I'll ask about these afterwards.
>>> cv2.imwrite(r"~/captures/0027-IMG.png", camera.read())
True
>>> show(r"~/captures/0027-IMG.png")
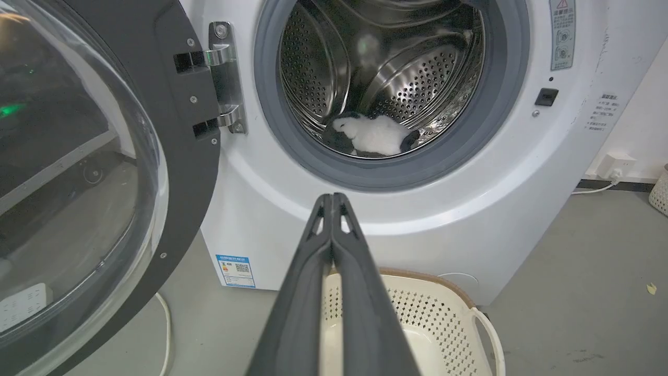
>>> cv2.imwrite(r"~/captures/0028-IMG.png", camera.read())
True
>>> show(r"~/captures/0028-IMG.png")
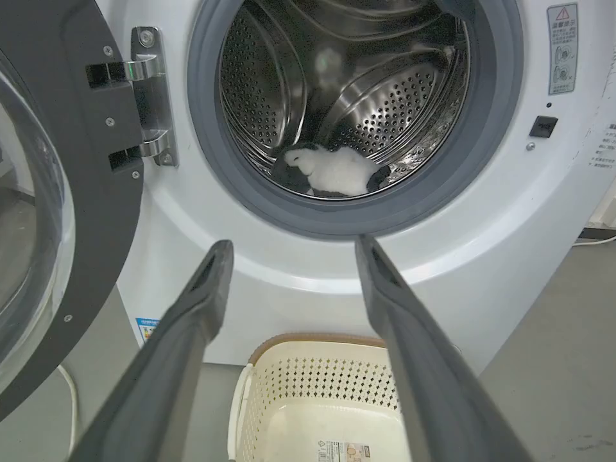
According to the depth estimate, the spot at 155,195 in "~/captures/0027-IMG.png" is 23.7 centimeters from the camera.
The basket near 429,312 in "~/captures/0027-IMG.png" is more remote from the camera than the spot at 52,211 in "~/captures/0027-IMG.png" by 26.7 centimeters.
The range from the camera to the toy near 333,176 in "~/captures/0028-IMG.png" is 53.2 centimeters.
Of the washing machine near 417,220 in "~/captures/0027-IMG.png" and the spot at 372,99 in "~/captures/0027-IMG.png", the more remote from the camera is the spot at 372,99 in "~/captures/0027-IMG.png".
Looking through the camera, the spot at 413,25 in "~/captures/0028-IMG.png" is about 59.1 centimeters away.
